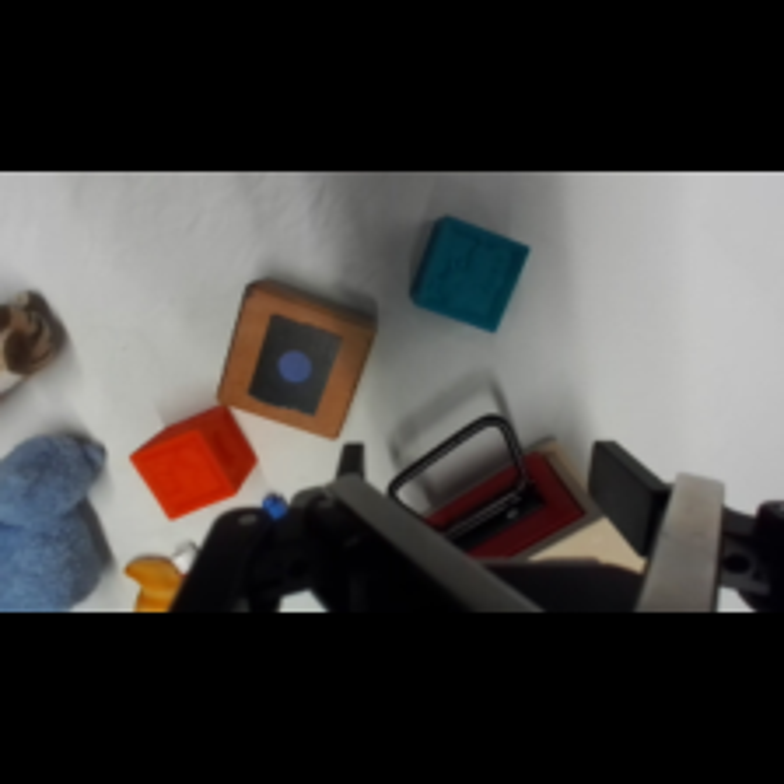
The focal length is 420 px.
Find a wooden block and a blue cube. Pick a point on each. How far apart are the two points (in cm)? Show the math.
Wooden block: pixel (299, 362), depth ~ 28.2 cm
Blue cube: pixel (470, 274), depth ~ 25.7 cm
Difference across the image ~ 12.1 cm
Depth difference = 28.2 - 25.7 = 2.5 cm
Distance = sqrt(difference across the image**2 + depth difference**2) = sqrt(12.1**2 + 2.5**2) = 12.4 cm
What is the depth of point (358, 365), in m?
0.283
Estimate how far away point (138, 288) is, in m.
0.304
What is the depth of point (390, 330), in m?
0.316
